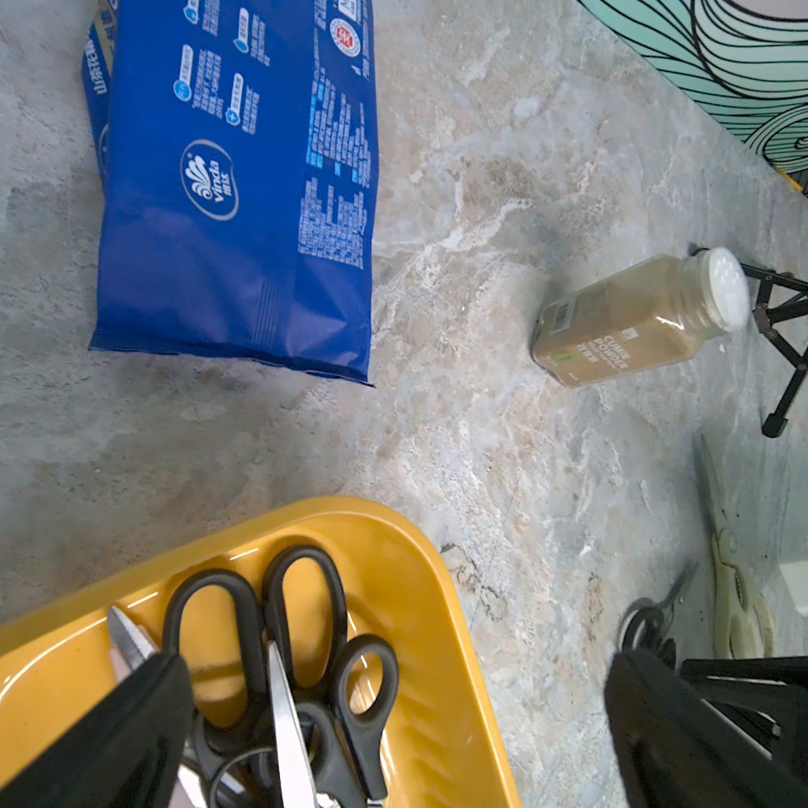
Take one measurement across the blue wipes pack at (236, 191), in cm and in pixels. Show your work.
Actual size ≈ 10.9 cm
Endpoints: (105, 191), (376, 191)
Size in pixels = 376 - 105 = 271 px
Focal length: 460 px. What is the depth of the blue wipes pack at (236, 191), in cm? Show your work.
Depth = focal length × actual size / size in pixels = 460 × 10.9 / 271 = 18.5 cm
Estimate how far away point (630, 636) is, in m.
0.31
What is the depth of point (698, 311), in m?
0.22
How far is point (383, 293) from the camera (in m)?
0.24
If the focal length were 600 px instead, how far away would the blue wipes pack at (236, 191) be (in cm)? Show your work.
Depth = focal length × actual size / size in pixels = 600 × 10.9 / 271 = 24.1 cm
